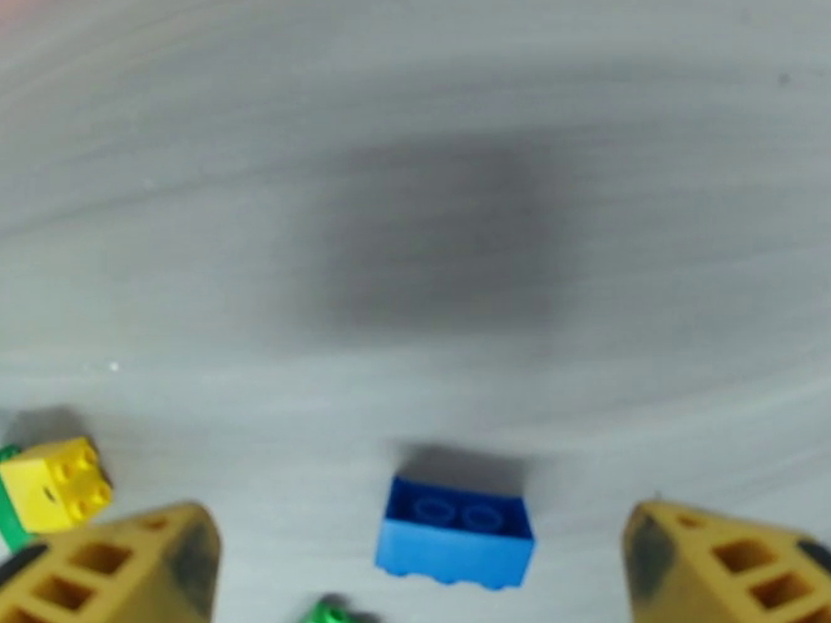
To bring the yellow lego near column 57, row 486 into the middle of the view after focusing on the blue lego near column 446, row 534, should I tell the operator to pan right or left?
left
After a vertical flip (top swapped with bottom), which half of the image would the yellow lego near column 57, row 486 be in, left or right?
left
